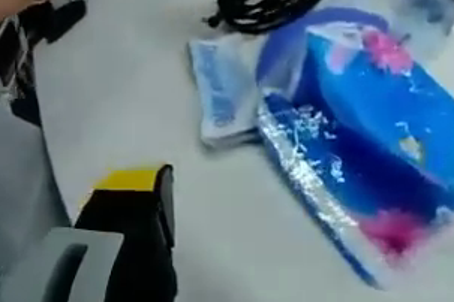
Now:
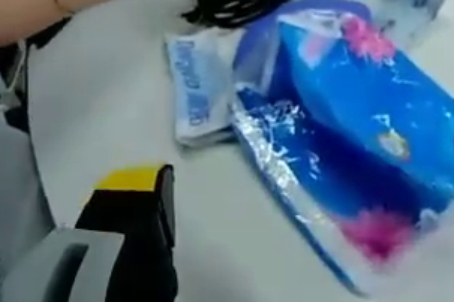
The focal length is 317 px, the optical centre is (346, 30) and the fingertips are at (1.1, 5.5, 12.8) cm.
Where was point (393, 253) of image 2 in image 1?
[408, 249]
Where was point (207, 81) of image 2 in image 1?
[229, 84]
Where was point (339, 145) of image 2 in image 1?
[363, 149]
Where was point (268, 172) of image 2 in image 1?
[292, 173]
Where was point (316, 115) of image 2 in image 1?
[342, 120]
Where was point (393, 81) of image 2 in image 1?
[410, 91]
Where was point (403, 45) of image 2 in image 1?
[420, 58]
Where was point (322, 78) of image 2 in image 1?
[347, 86]
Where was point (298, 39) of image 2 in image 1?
[325, 49]
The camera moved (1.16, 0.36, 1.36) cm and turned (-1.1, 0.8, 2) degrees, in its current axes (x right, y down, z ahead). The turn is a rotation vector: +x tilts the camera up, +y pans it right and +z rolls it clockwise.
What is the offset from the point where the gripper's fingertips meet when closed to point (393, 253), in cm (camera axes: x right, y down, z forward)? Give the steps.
Match in image 1: (408, 249)
Lens distortion: too large to triangulate
Depth ≈ 11.7 cm
Right of the camera ≈ 2.1 cm
Down from the camera ≈ 10.2 cm
Offset = (right, down, depth) − fingertips = (2.1, 10.2, 11.7) − (1.1, 5.5, 12.8) = (1.0, 4.7, -1.1) cm
Is that point where the fingertips would close? no
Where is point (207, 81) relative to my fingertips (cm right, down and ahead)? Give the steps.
Match in image 1: (229, 84)
Lens distortion: too large to triangulate
Depth ≈ 21.3 cm
Right of the camera ≈ -10.1 cm
Down from the camera ≈ 3.7 cm
Offset = (right, down, depth) − fingertips = (-10.1, 3.7, 21.3) − (1.1, 5.5, 12.8) = (-11.2, -1.8, 8.5) cm
Is that point where the fingertips would close? no
